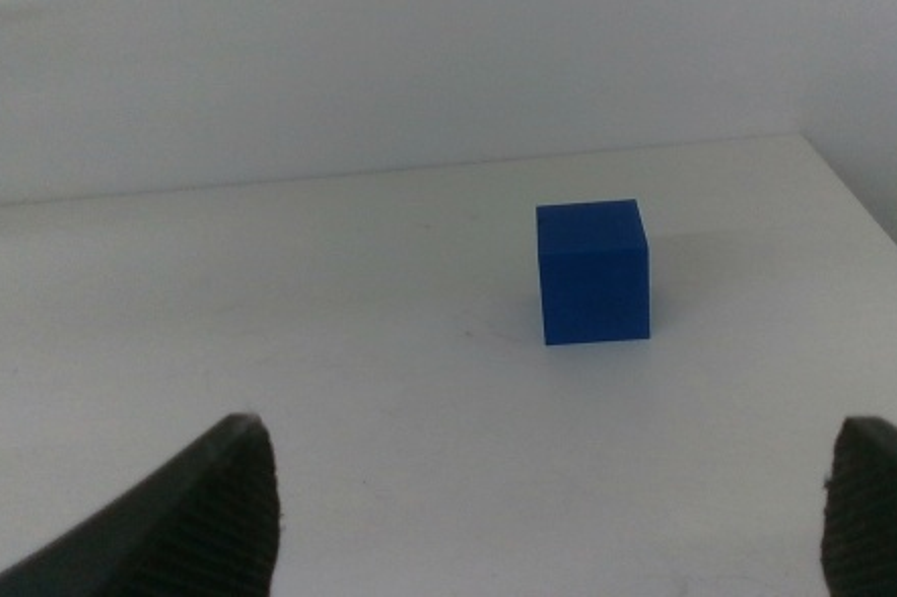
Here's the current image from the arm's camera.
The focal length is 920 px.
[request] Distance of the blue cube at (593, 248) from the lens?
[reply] Its depth is about 426 mm.
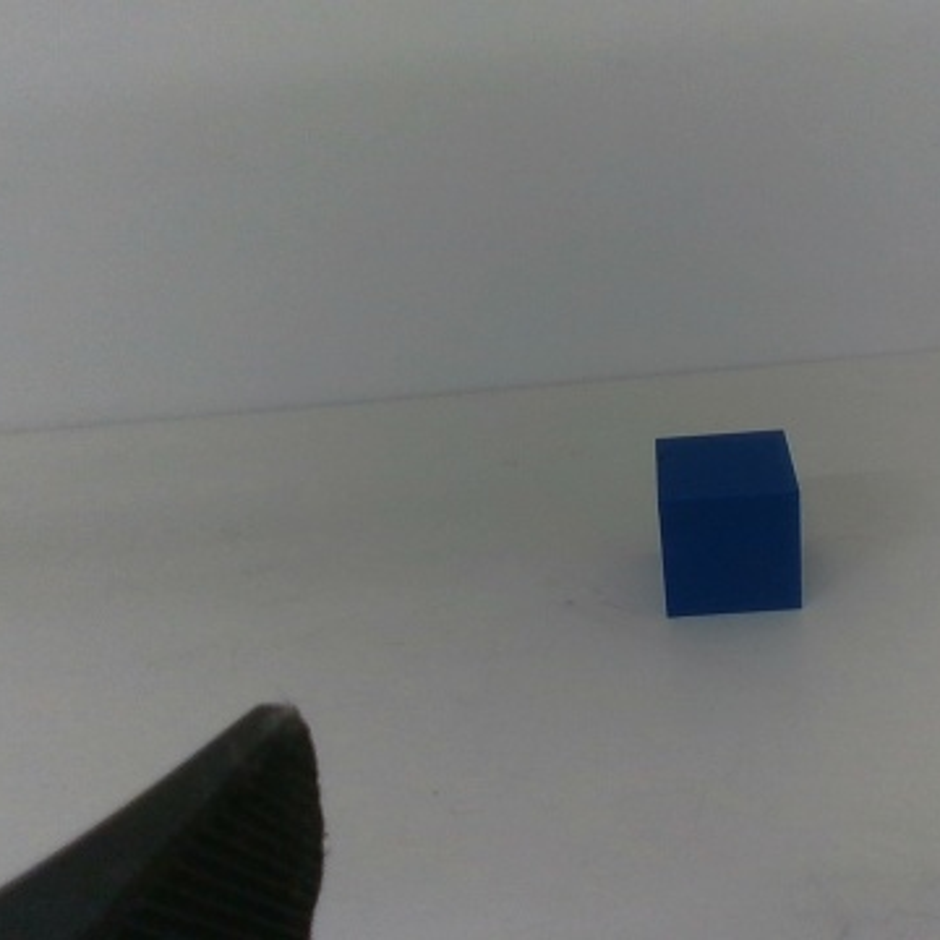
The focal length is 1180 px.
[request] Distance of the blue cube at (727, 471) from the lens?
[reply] Its depth is about 444 mm.
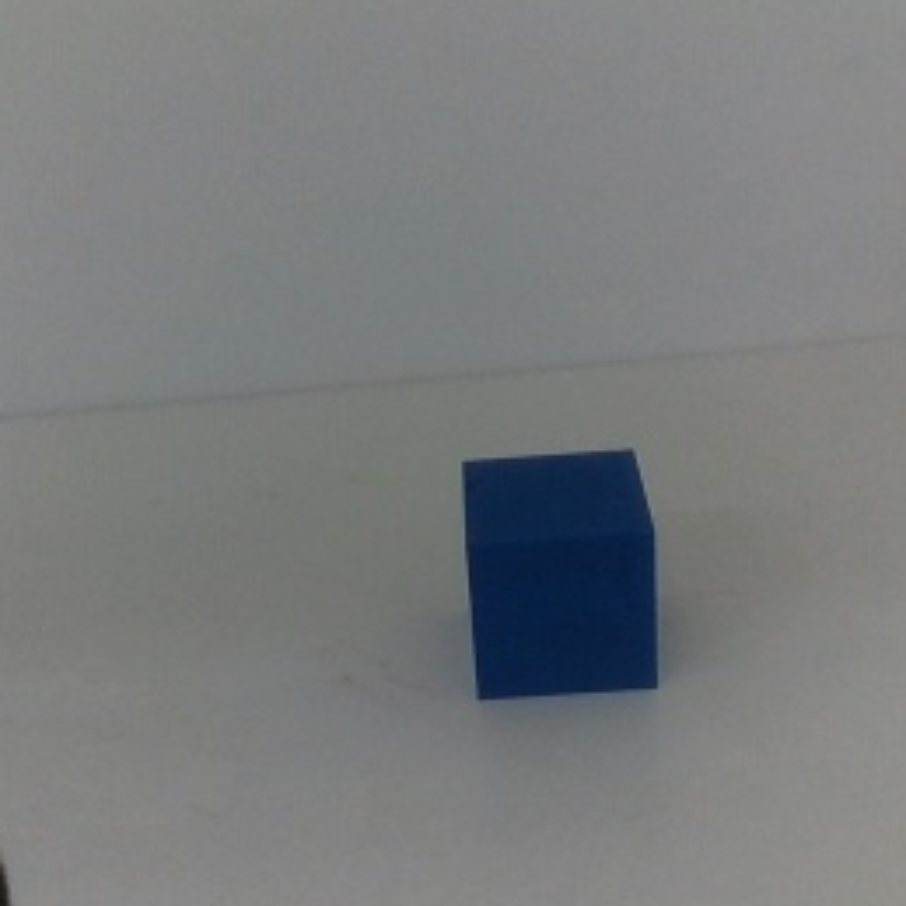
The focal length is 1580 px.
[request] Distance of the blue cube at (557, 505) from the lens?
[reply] Its depth is about 444 mm.
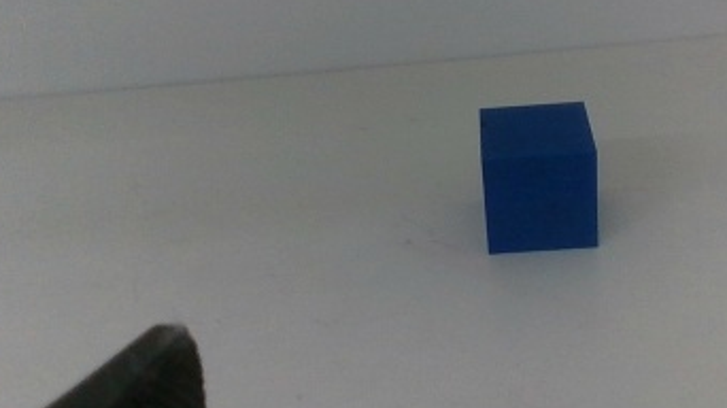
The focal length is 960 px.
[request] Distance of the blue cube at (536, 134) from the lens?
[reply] Its depth is about 444 mm.
